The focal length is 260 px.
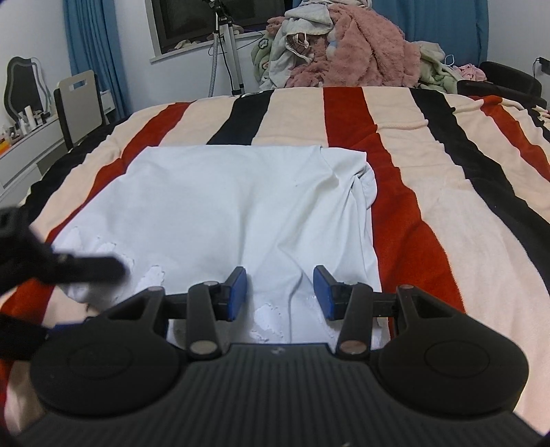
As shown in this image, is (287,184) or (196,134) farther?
(196,134)

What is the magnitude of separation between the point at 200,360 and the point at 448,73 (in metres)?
1.405

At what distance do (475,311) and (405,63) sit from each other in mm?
1121

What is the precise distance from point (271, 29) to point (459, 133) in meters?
1.109

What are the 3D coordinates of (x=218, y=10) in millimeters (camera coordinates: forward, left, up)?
(968, 310, 1042)

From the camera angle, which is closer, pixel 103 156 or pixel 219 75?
pixel 103 156

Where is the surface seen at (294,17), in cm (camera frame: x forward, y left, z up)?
(93.1, -6.8, 92.3)

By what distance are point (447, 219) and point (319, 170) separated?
140mm

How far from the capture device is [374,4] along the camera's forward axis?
3.519 ft

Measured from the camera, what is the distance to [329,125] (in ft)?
1.305

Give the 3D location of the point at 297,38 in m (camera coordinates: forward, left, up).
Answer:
(0.922, -0.079, 0.767)

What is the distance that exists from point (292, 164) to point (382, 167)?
139mm

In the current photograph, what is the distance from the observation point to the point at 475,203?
0.235m

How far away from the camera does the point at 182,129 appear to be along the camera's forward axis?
0.464m

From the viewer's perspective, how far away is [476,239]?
18.9 cm

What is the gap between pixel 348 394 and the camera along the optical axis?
4.5 centimetres

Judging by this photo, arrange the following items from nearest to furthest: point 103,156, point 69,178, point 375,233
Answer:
point 375,233 < point 69,178 < point 103,156

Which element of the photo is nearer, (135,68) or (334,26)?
(334,26)

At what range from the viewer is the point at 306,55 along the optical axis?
98.0 cm

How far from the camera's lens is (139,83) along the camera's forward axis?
4.876ft

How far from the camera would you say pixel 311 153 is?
20.8cm

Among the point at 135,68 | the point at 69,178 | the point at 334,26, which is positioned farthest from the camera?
the point at 135,68

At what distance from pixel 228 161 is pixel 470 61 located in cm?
198.2
